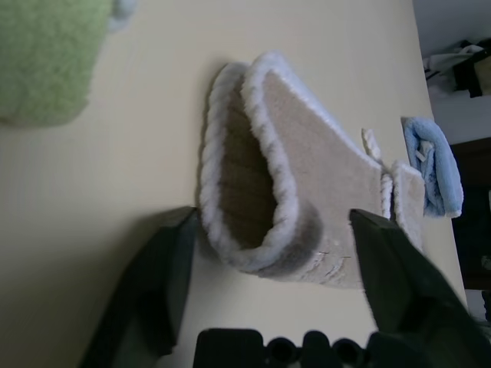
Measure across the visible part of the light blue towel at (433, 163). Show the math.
True size ≈ 16.6 cm
Edges: (420, 117), (448, 216)
Apparent size = sqrt((448 - 420)^2 + (216 - 117)^2) = 103 px
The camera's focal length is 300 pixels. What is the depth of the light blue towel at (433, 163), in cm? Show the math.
Depth = focal length * true size / apparent size = 300 * 16.6 / 103 = 48.3 cm
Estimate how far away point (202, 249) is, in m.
0.13
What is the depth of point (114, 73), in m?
0.11
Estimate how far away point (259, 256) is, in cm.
11.8
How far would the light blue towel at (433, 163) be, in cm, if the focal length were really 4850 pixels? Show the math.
Depth = focal length * true size / apparent size = 4850 * 16.6 / 103 = 781.7 cm
